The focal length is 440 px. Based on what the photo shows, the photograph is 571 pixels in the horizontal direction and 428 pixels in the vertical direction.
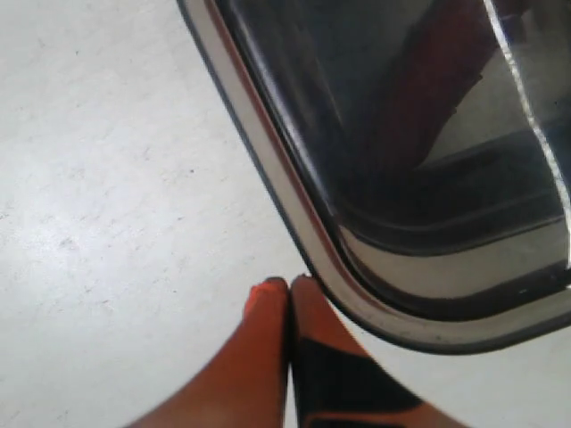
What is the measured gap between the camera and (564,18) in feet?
0.553

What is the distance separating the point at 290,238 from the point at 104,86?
4.21 inches

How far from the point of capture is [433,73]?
176 mm

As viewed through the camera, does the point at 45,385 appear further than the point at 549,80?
Yes

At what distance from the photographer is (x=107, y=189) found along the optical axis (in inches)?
8.08

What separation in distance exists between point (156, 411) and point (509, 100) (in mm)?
170

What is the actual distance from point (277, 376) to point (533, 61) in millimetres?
163

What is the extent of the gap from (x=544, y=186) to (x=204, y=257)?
14.9cm

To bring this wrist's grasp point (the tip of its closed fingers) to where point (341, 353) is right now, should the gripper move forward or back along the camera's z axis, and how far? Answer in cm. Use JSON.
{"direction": "back", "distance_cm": 4.0}

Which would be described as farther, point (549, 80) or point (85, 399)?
point (85, 399)

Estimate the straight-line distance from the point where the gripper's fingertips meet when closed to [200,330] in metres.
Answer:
0.109

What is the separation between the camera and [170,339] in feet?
0.710

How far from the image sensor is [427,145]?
0.180 metres

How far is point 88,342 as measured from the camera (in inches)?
8.74

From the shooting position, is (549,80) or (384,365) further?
(384,365)

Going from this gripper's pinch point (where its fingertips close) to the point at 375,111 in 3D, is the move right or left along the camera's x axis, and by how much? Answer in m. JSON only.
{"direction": "right", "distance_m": 0.035}

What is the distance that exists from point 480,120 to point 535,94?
0.074 feet

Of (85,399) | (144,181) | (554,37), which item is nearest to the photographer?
(554,37)

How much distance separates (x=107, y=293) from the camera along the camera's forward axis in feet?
0.708

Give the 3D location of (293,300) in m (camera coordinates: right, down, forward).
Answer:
(0.002, 0.024, 0.100)

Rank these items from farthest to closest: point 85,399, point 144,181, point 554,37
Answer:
point 85,399 → point 144,181 → point 554,37

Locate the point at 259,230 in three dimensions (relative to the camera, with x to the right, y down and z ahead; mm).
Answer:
(-12, 17, 201)

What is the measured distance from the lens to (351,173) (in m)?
0.183

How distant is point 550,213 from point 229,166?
0.444 ft

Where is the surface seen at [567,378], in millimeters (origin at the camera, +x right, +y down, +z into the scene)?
(126, 82, 197)

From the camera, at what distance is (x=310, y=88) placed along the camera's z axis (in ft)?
0.594

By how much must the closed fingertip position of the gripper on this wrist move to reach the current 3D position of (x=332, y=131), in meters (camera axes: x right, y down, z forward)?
(0.018, -0.058, 0.063)
